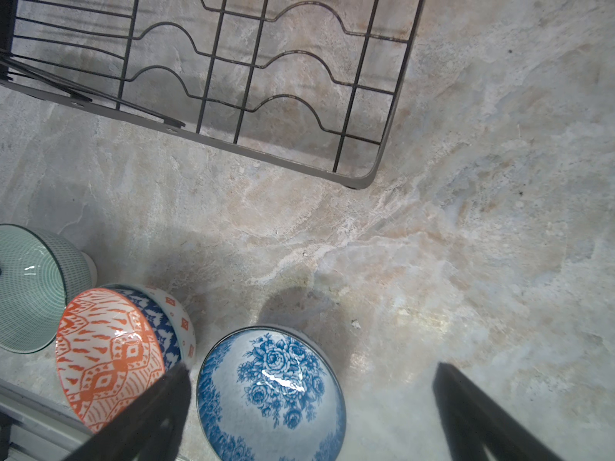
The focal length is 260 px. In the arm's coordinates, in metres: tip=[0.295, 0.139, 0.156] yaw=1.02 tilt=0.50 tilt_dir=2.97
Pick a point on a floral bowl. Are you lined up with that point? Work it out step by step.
Floral bowl: pixel (271, 391)
Where the gripper would land: (341, 288)
Offset right in the image ~ -0.064 m
Offset up in the image ~ -0.090 m
Image right, in the arm's axes = (cos(yaw), sin(yaw)) = (cos(1.02), sin(1.02)) = (0.523, 0.852)
Image up, in the arm's axes = (-sin(yaw), cos(yaw)) = (-0.852, 0.523)
Move = offset right * image right + offset up * image up = -0.064 * (0.523, 0.852) + (-0.090) * (-0.852, 0.523) = (0.043, -0.102) m
Goal = tip + move = (0.295, 0.139) + (0.043, -0.102) = (0.338, 0.037) m
Length of the move = sqrt(0.043**2 + (-0.102)**2) = 0.111 m
Lined up (within 0.02 m)? 0.111 >= 0.02, so no
